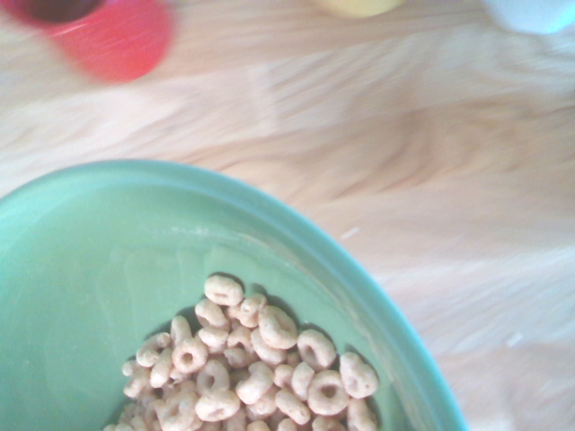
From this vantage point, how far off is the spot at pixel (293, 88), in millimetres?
337 millimetres
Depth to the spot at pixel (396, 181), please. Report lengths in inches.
12.7 inches
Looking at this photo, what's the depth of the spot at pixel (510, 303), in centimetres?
30.6 centimetres
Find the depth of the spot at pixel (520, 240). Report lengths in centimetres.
31.2 centimetres
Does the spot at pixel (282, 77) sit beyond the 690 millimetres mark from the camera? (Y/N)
N
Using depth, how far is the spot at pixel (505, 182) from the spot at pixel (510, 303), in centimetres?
6.9 centimetres
